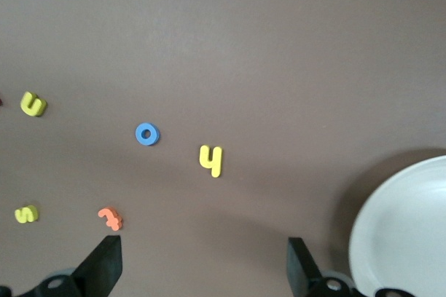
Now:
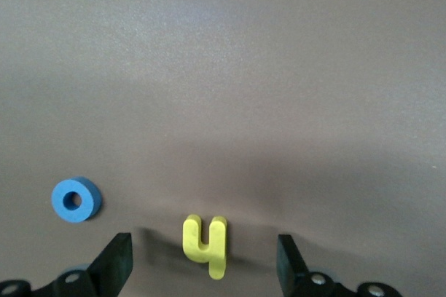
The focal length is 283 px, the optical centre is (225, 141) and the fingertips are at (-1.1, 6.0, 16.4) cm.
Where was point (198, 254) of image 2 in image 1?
[206, 164]
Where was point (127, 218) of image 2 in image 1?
[172, 145]
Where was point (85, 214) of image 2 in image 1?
[151, 141]
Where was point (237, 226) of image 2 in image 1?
[228, 153]
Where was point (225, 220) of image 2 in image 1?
[221, 148]
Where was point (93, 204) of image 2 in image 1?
[156, 137]
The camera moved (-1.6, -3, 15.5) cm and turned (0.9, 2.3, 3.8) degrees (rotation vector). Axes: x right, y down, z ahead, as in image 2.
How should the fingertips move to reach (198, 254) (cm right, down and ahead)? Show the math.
Match in image 1: (206, 164)
Lens distortion: small
Without the rotation = (206, 164) rotated by (-0.9, -2.3, -3.8) degrees = (196, 170)
Disparity in y = 170 - 254 = -84 px
Pixels from centre = 170 - 141 = 29 px
Depth = (focal length × move down - pixels from centre × move ahead) / disparity = (283 × (-3) - 29 × 15.5) / (-84) = (-849 - 449.5) / (-84) = -1298.5 / (-84) = 15.5 cm
Right of the camera = (x - centre x) × depth / focal length = (198 - 225) × 15.5 / 283 = -1.5 cm
Down from the camera = (y - centre y) × depth / focal length = (254 - 141) × 15.5 / 283 = 6.2 cm
From the fingertips = (right, down, depth) - fingertips = (-1.5, 6.2, 15.5) - (-1.1, 6.0, 16.4) = (-0.4, 0.2, -0.9) cm
Would closing now pinch that exact spot? yes
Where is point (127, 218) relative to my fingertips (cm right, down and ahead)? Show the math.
Match in image 1: (172, 145)
Lens distortion: small
Without the rotation = (172, 145) rotated by (-0.9, -2.3, -3.8) degrees = (161, 153)
Disparity in y = 153 - 218 = -65 px
Pixels from centre = 153 - 141 = 12 px
Depth = (focal length × move down - pixels from centre × move ahead) / disparity = (283 × (-3) - 12 × 15.5) / (-65) = (-849 - 186) / (-65) = -1035 / (-65) = 15.9 cm
Right of the camera = (x - centre x) × depth / focal length = (127 - 225) × 15.9 / 283 = -5.5 cm
Down from the camera = (y - centre y) × depth / focal length = (218 - 141) × 15.9 / 283 = 4.3 cm
From the fingertips = (right, down, depth) - fingertips = (-5.5, 4.3, 15.9) - (-1.1, 6.0, 16.4) = (-4.4, -1.7, -0.5) cm
Would closing now pinch that exact spot? maybe
